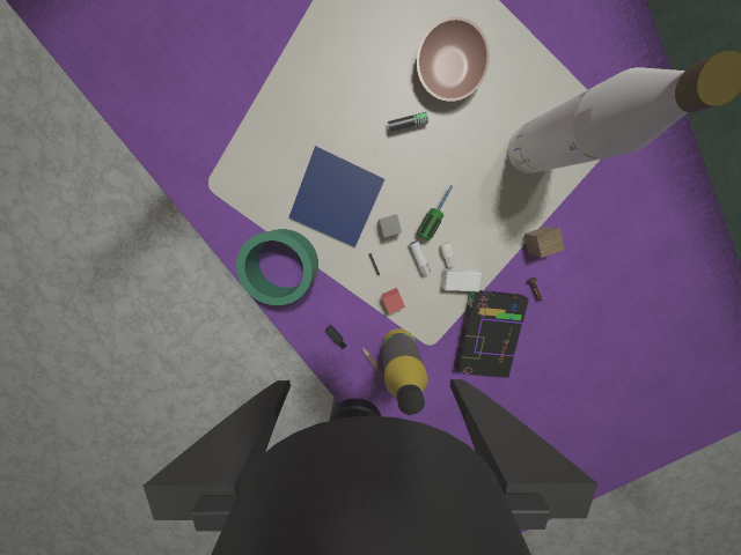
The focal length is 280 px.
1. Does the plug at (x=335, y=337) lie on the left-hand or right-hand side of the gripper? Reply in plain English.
The answer is left.
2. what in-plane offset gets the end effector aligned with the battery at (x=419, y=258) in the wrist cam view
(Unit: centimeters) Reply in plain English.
Correction is 7.0 centimetres to the right and 1.4 centimetres up.
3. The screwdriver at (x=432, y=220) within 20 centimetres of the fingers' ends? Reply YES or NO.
NO
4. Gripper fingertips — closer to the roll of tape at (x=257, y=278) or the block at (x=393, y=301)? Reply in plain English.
Closer one's the block.
